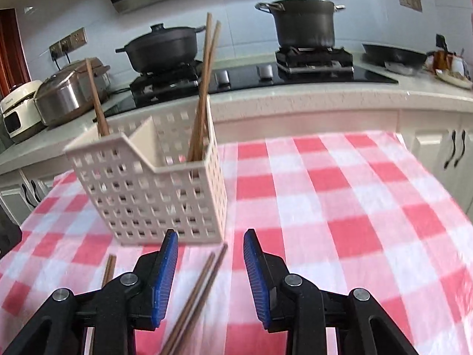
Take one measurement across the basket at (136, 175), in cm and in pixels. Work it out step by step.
Actual size: about 16.1 cm
Edges: (134, 111), (158, 243)
Apparent size = sqrt((158 - 134)^2 + (243 - 111)^2) = 134 px
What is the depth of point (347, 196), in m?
0.27
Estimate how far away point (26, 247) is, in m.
0.31
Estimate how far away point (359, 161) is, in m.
0.33
